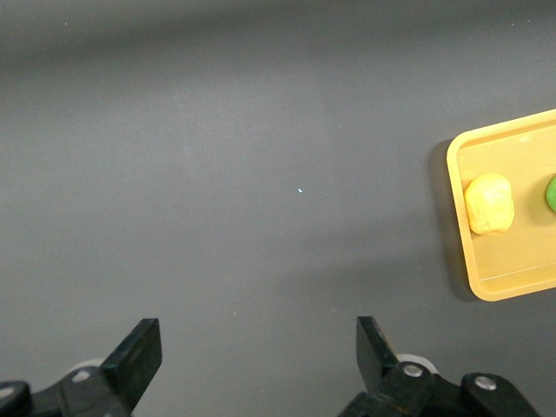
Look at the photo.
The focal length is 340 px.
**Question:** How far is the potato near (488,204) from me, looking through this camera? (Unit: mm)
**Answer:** 474 mm

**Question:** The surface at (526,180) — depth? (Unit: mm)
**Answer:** 512 mm

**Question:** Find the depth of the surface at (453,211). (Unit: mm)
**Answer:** 522 mm

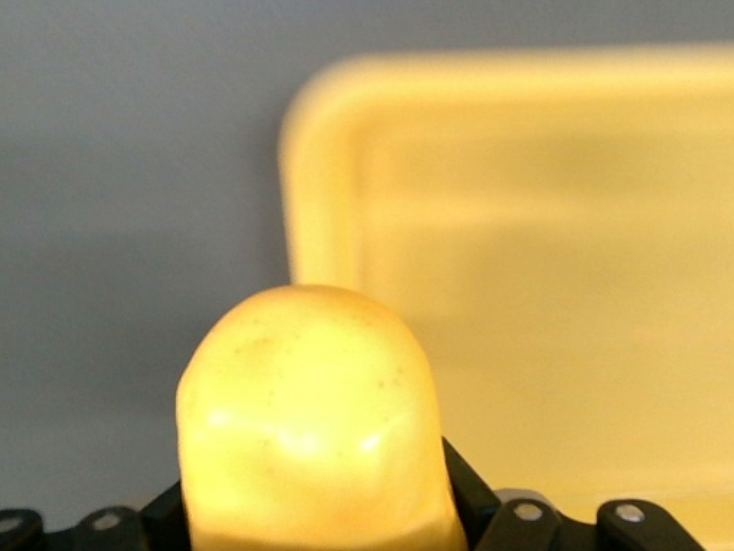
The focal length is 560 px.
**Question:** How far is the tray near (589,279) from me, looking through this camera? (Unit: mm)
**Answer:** 259 mm

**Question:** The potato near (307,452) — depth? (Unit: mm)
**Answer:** 104 mm

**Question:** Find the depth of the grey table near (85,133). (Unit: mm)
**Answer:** 230 mm

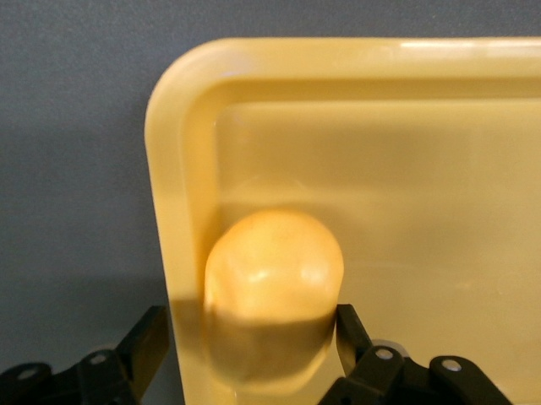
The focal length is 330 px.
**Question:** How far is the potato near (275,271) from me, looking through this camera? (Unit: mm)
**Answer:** 126 mm

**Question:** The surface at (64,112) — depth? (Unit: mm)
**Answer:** 146 mm

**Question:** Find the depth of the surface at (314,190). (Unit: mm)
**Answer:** 163 mm

